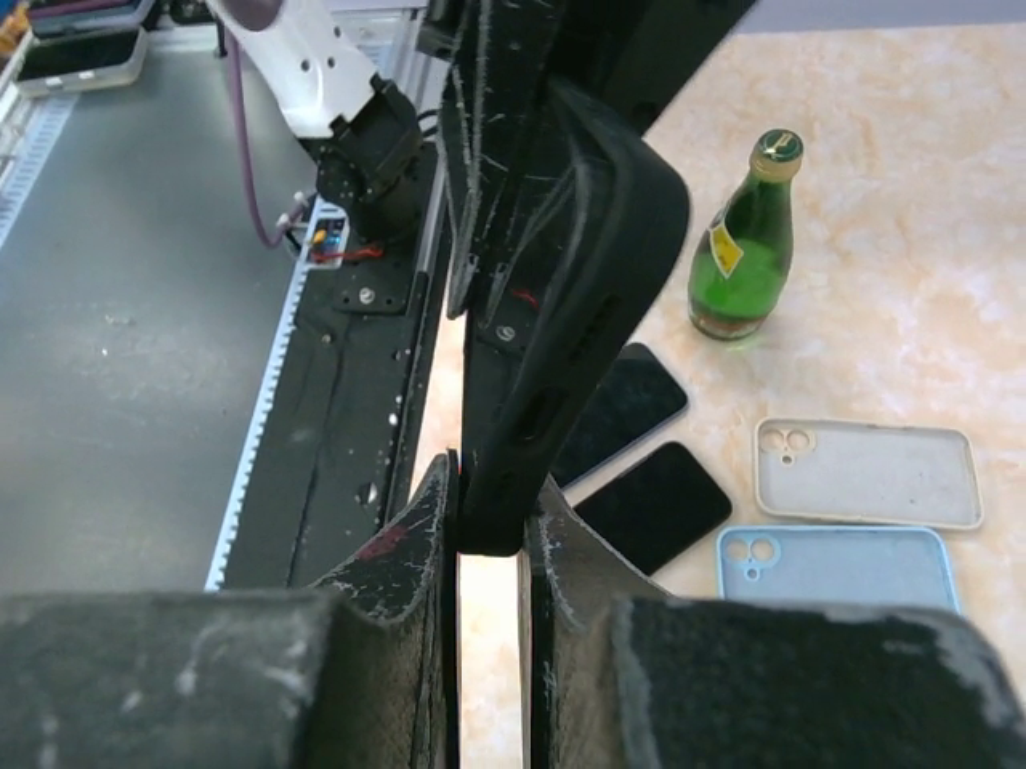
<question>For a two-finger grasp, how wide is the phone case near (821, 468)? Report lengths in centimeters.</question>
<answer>around 7.3 centimeters</answer>
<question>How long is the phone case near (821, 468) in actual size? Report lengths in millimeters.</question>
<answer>around 151 millimeters</answer>
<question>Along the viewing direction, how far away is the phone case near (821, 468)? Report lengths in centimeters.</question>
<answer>around 45.9 centimeters</answer>
